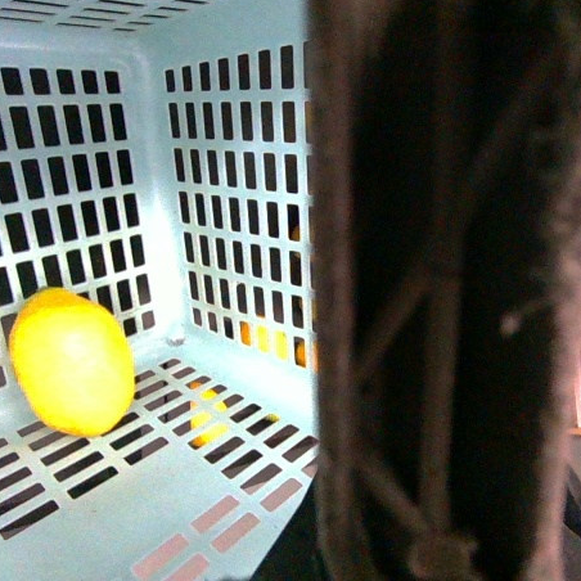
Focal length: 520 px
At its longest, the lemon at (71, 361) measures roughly 8.6 cm.
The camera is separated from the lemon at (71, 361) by 27.5 cm.
